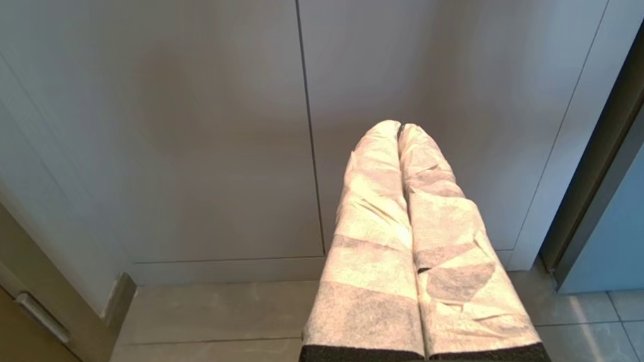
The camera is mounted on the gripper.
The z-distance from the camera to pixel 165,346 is 112 cm.
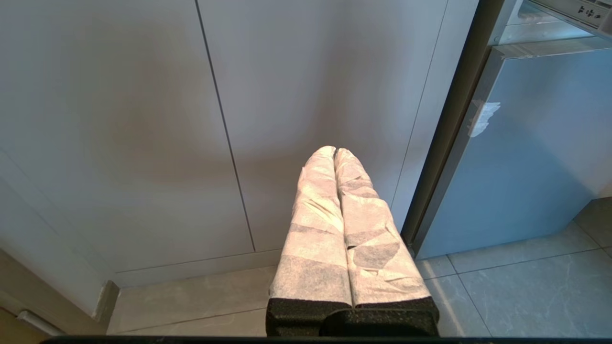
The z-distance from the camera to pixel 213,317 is 103 cm.
